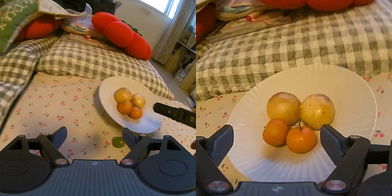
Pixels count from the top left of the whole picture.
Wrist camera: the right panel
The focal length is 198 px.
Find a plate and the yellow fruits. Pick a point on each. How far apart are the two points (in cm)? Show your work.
Plate: at (347, 82), depth ≈ 28.0 cm
Yellow fruits: at (284, 107), depth ≈ 27.7 cm
Gap in the image plane ≈ 10.1 cm
Depth gap = 28.0 - 27.7 = 0.3 cm
Distance = sqrt(gap in the image plane^2 + depth gap^2) = sqrt(10.1^2 + 0.3^2) = 10.1 cm
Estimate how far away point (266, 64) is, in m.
0.385
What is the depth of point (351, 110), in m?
0.253
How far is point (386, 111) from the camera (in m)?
0.262
